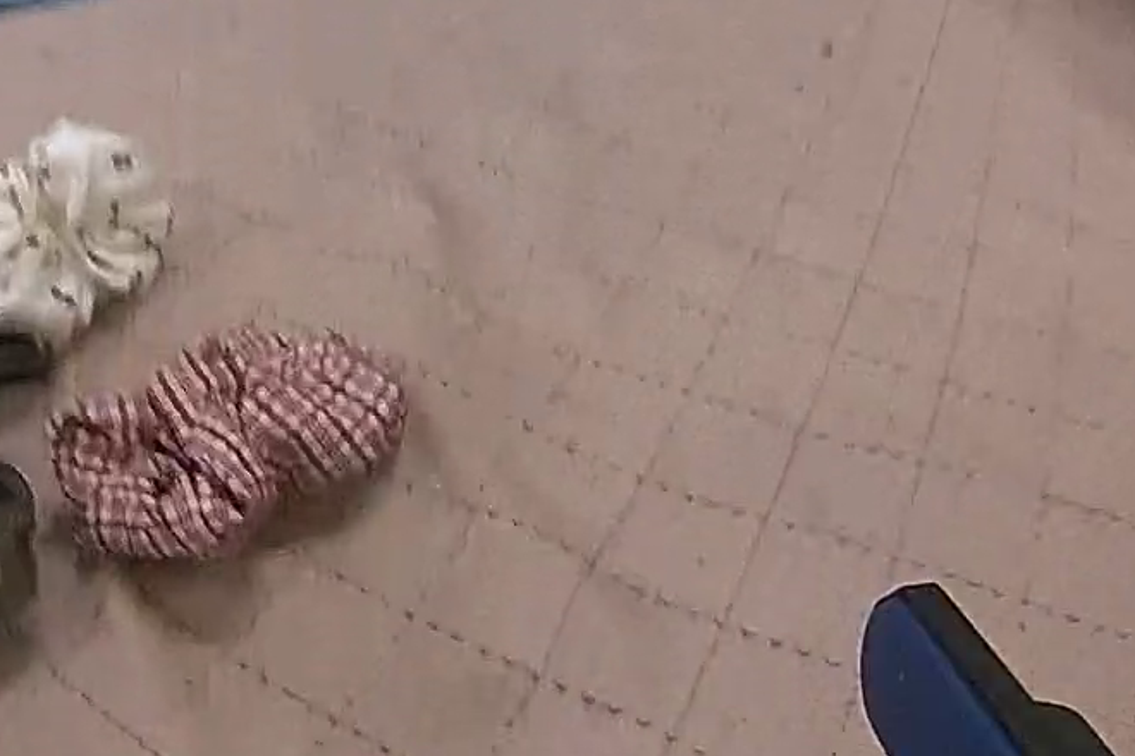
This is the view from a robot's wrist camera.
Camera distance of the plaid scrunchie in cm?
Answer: 25.3
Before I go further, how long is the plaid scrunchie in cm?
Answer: 8.8
